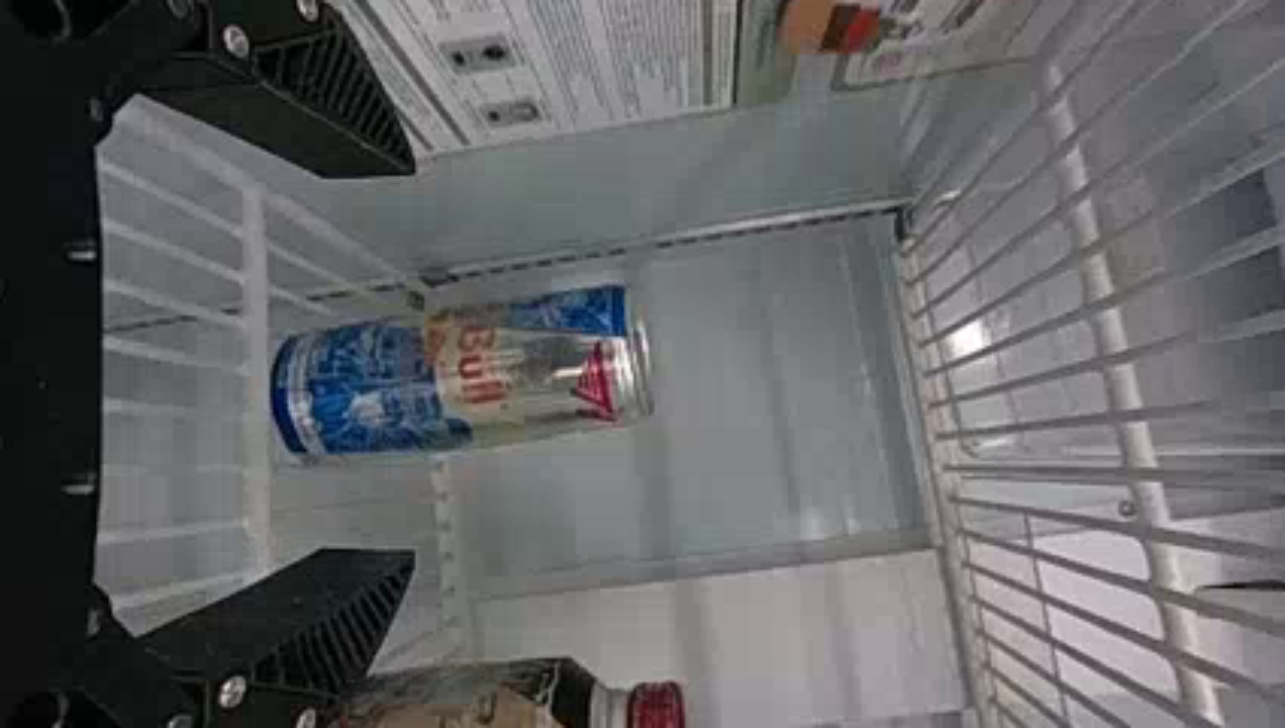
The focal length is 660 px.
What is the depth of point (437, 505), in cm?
37.1
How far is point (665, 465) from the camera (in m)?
0.388
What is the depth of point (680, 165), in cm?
28.9
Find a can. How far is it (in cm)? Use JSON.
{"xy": [531, 362], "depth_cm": 22.4}
